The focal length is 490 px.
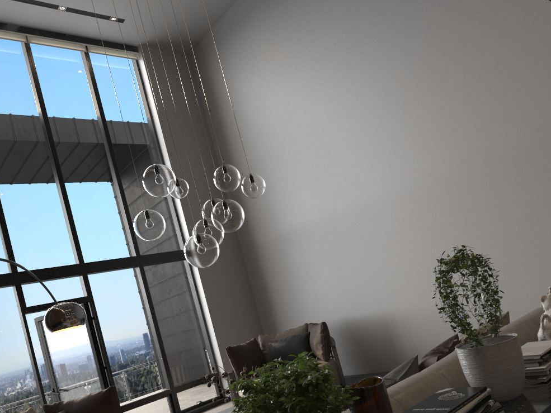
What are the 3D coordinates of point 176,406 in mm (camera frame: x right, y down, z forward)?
(-1469, 2940, 6894)

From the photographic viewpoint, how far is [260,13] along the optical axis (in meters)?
7.75

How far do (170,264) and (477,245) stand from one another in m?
4.61

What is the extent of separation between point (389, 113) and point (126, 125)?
167 inches

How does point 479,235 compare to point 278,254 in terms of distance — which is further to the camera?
point 278,254

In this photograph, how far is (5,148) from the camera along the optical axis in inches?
268

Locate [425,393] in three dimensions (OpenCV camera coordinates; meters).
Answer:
(0.57, 0.70, 1.76)

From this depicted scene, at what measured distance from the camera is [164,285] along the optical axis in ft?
24.9

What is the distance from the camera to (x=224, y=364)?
7466 mm

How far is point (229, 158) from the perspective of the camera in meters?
8.52

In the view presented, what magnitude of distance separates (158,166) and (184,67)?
5868mm

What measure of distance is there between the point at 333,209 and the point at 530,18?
3.10 meters

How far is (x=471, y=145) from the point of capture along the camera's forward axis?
5.44 metres

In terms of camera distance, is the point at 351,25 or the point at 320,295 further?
the point at 320,295

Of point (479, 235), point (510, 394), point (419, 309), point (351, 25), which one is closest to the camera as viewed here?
point (510, 394)

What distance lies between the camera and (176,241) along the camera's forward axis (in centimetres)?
800

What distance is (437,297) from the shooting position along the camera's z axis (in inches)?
227

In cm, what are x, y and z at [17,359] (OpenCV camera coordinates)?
(-324, 190, 593)

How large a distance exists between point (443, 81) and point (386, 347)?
10.9ft

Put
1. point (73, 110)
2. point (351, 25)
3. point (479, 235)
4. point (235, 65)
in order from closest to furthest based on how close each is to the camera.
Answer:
point (479, 235)
point (351, 25)
point (73, 110)
point (235, 65)

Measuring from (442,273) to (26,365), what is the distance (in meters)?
5.96

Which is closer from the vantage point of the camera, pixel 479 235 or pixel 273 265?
pixel 479 235

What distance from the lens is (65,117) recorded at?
7515 millimetres
